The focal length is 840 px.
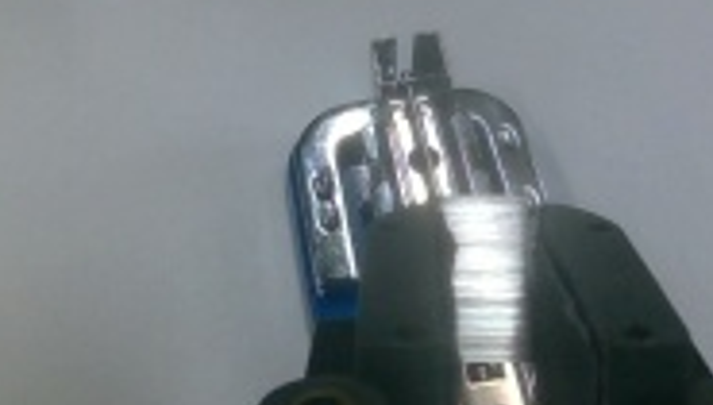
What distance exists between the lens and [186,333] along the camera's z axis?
185 mm

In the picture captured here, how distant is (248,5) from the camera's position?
0.24m

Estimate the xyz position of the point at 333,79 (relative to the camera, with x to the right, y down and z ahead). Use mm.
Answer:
(-6, -32, 222)

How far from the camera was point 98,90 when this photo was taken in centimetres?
22.3

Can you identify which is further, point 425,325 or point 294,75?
point 294,75

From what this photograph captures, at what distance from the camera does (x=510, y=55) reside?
0.737 feet

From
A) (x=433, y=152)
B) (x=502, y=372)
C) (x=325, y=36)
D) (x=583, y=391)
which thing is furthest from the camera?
(x=325, y=36)

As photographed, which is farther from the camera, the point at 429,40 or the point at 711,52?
the point at 711,52

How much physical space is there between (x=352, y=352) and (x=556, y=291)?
0.02m

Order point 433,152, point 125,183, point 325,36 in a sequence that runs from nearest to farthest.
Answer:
point 433,152 < point 125,183 < point 325,36

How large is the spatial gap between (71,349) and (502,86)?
12.3 cm

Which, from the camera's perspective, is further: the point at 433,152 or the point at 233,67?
the point at 233,67

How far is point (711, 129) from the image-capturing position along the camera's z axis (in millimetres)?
209

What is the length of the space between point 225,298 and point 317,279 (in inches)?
1.01

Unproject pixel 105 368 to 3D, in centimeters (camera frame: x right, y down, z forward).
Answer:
(-5.3, 3.5, 18.1)

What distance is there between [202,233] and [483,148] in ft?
0.22

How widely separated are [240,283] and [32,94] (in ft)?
0.26

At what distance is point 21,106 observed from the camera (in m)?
0.22

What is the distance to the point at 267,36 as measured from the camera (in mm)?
231

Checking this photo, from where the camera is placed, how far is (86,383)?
17.9cm

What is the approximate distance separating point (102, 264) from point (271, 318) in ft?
0.14

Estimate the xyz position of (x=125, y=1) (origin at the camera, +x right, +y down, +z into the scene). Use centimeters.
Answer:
(-6.4, -5.6, 24.0)

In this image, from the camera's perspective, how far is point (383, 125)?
176mm
